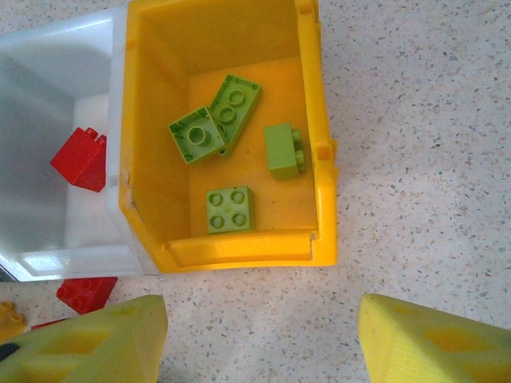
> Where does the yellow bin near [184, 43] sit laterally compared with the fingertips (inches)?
left 2.2
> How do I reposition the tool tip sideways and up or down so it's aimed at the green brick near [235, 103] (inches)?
left 0.8, then up 1.1
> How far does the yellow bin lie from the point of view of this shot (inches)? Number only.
9.2
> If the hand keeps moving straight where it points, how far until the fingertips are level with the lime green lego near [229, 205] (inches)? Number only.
5.1
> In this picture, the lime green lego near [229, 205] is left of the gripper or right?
left
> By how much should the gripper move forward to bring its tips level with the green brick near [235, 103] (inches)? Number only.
7.3
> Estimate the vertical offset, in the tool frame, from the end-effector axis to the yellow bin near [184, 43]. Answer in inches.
up 2.8
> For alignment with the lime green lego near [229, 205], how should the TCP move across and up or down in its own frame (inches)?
left 0.8, then down 1.3
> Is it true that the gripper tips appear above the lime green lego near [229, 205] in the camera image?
no
